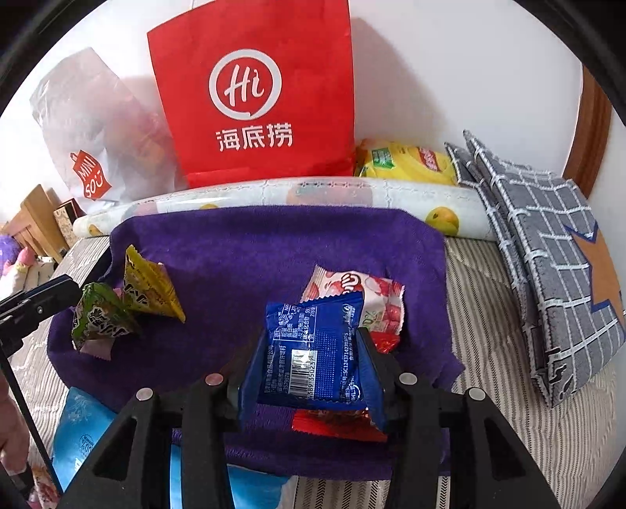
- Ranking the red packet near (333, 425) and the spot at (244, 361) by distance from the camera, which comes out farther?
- The red packet near (333, 425) sits farther back.
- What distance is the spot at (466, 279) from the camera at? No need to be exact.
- Estimated at 197 millimeters.
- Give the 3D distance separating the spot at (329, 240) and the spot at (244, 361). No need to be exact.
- Around 154 millimeters.
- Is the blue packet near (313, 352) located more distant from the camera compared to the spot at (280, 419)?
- no
